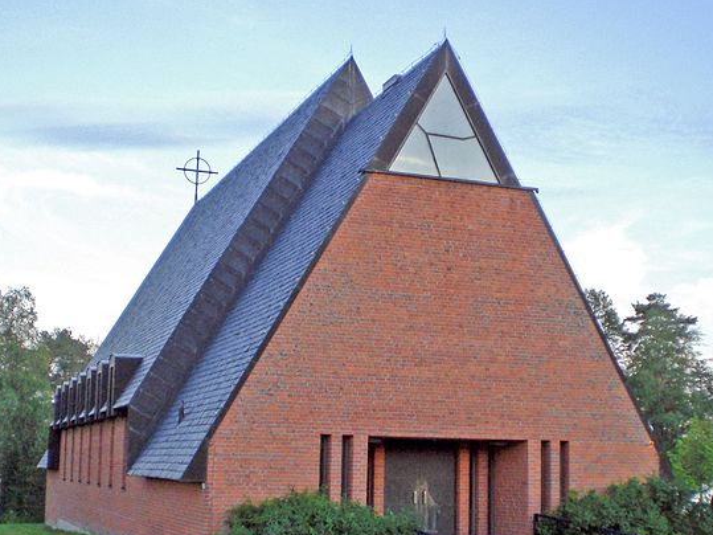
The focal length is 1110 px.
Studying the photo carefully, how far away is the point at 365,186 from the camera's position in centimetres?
2304

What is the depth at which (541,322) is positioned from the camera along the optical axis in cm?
2420

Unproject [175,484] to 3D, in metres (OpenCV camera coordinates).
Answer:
(-3.61, 4.32, 22.24)

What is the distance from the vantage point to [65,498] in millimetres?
39625

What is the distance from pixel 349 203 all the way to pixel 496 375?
4.82 m

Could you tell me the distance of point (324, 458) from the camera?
21.8m

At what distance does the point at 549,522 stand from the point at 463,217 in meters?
6.72

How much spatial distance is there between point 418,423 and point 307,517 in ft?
13.5

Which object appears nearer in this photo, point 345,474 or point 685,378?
point 345,474

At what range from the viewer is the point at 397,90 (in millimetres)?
26039

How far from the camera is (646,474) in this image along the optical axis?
24227 millimetres

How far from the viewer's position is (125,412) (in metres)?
26.6

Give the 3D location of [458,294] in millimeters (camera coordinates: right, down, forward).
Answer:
(2167, 576, 23473)

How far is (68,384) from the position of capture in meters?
37.5

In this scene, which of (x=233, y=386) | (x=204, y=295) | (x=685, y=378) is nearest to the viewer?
(x=233, y=386)

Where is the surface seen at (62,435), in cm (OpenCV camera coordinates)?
(-1072, 612, 4100)

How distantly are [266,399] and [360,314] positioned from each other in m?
2.69

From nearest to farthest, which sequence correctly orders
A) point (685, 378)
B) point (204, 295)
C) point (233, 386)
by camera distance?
point (233, 386)
point (204, 295)
point (685, 378)

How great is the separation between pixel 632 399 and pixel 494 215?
517 centimetres

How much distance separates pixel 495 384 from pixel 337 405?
3657 millimetres

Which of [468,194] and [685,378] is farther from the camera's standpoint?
[685,378]

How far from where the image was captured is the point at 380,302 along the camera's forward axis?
22716mm
